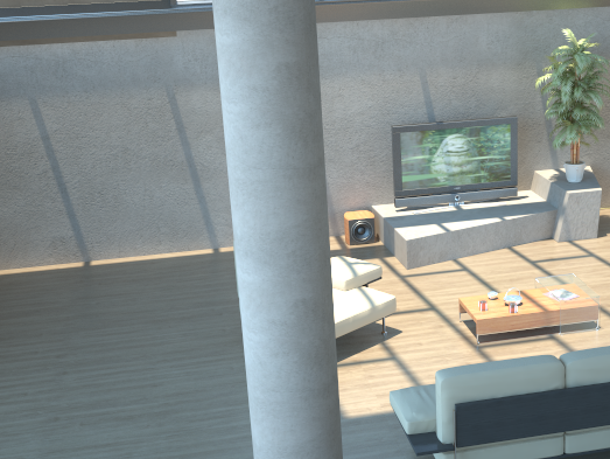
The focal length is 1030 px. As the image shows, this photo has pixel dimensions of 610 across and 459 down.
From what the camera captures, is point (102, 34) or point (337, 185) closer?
point (102, 34)

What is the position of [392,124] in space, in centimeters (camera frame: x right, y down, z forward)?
(108, -129, 1274)

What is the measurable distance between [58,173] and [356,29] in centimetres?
385

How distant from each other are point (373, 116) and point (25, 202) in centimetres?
421

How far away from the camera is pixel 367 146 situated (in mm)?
12772

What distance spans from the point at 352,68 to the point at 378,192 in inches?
62.0

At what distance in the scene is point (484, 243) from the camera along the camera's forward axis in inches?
471

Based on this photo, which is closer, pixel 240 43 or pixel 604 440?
pixel 240 43

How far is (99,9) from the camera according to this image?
10722mm

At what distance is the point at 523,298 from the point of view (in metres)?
9.81

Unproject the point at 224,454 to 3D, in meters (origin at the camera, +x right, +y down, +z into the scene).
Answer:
(-0.60, 1.69, 7.83)

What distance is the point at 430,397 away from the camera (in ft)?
23.6

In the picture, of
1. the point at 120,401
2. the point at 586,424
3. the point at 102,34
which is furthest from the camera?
the point at 102,34

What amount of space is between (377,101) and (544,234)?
2.60 m

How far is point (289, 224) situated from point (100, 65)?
8.59 metres

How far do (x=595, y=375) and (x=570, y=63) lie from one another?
624 centimetres

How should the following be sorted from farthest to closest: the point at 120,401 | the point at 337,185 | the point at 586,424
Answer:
the point at 337,185, the point at 120,401, the point at 586,424

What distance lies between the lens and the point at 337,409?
4.35m

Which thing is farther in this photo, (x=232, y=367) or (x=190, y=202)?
(x=190, y=202)

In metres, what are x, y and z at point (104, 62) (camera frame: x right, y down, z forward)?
(-2.25, -1.88, 12.08)

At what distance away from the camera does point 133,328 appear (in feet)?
34.3

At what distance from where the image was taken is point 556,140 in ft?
40.1

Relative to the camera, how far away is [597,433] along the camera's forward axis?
699 cm
